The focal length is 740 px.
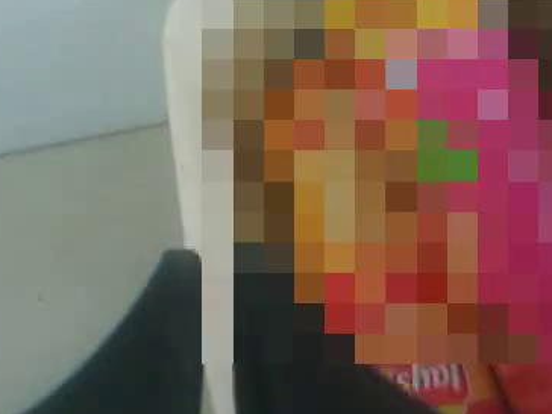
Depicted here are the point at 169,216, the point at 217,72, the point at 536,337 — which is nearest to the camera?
the point at 536,337

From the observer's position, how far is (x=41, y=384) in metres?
0.418

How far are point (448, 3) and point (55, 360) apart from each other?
0.922 ft

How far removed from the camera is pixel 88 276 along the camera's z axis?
0.440 metres

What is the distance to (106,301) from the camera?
431mm

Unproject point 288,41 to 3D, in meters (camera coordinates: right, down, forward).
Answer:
(0.007, -0.083, 0.370)

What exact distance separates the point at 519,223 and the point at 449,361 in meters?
0.059

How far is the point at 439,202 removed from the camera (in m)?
0.311

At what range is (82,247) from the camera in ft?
1.473

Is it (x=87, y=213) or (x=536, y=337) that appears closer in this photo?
(x=536, y=337)

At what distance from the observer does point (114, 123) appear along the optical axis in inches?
18.65

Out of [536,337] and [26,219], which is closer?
[536,337]

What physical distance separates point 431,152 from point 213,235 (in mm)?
97

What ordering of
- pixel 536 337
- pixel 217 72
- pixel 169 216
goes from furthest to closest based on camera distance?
1. pixel 169 216
2. pixel 217 72
3. pixel 536 337

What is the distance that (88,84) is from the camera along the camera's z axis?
0.432 meters

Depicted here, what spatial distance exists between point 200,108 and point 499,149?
12.3 centimetres

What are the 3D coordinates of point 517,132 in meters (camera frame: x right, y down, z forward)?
(0.096, -0.030, 0.306)

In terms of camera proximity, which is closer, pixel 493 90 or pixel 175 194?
pixel 493 90

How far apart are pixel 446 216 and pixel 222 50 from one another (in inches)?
4.98

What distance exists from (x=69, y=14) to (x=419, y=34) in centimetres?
17.9

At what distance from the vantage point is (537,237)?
0.967ft

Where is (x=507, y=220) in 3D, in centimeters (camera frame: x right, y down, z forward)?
(8.9, 0.5, 29.9)

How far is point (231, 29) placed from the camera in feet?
1.144
